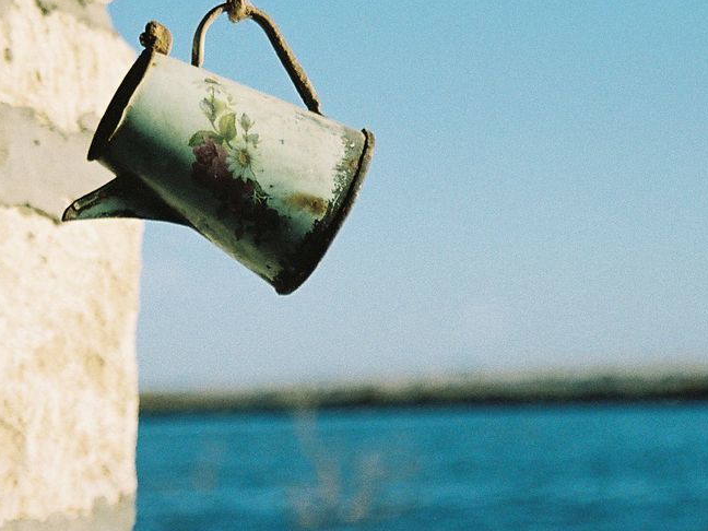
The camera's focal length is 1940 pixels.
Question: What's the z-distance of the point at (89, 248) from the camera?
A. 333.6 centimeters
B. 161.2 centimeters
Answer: B

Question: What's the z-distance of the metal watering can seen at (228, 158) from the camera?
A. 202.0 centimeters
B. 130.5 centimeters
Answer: B

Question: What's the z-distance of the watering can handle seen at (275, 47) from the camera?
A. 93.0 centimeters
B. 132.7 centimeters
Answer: B

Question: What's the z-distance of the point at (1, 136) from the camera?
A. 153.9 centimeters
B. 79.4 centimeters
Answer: A

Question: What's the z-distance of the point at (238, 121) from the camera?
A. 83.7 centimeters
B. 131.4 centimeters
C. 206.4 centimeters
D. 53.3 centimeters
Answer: B

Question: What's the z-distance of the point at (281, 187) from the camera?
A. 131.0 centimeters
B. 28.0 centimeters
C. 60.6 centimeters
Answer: A

